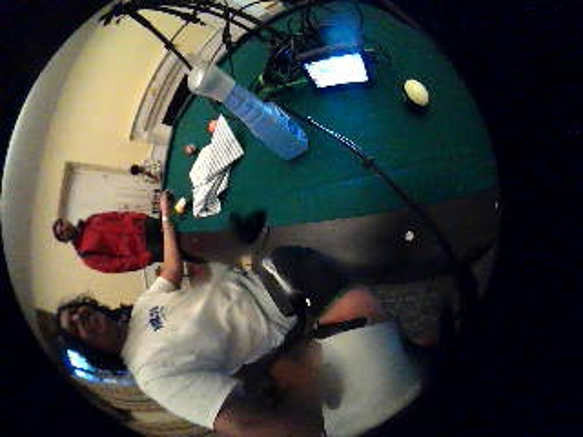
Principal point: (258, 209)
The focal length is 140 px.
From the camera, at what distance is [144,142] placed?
2.061 metres

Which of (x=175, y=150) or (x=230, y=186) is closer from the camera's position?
(x=230, y=186)

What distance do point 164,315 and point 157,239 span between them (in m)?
0.877

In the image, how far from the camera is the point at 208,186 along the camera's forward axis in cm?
43.1

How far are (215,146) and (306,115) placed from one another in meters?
0.275

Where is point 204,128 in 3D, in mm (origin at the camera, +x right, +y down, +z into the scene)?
(-281, -425, 652)

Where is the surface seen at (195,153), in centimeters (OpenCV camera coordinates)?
(-33.3, -29.4, 68.5)

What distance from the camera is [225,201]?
0.447m

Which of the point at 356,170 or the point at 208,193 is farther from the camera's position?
the point at 208,193

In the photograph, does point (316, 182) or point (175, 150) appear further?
point (175, 150)

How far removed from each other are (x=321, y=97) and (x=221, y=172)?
0.347 meters

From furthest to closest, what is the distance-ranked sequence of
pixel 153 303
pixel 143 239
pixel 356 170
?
pixel 143 239 > pixel 153 303 > pixel 356 170

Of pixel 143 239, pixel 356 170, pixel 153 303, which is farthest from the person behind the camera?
pixel 143 239

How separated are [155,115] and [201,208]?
8.765 feet

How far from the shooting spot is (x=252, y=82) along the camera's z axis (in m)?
0.402

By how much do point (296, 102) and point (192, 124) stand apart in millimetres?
822

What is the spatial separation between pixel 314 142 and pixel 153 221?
1.347m

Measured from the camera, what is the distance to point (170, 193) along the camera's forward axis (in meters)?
0.717

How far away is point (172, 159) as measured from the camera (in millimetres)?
1073

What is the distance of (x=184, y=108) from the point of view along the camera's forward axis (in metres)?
1.047

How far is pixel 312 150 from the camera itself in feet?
0.879

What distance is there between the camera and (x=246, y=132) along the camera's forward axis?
1.350 ft

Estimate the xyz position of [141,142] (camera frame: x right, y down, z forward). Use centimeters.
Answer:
(-223.8, -126.5, 202.7)
